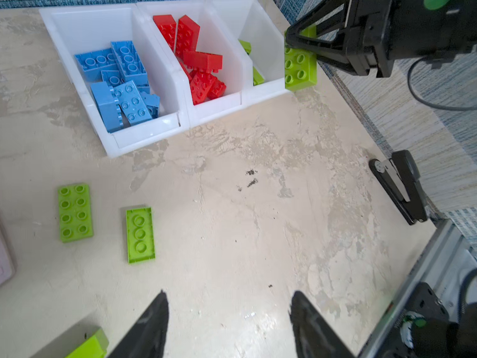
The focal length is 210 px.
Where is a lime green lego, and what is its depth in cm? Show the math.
Location: (74, 194)
Edges: (72, 184), (77, 239)
Span in the image = √((77 - 72)² + (239 - 184)²) = 55 px
Physical span ≈ 6.5 cm
Depth = focal length × physical span / span in the image = 210 × 6.5 / 55 = 24.8 cm
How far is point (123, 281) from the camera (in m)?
0.255
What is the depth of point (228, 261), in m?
0.303
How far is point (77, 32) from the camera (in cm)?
28.9
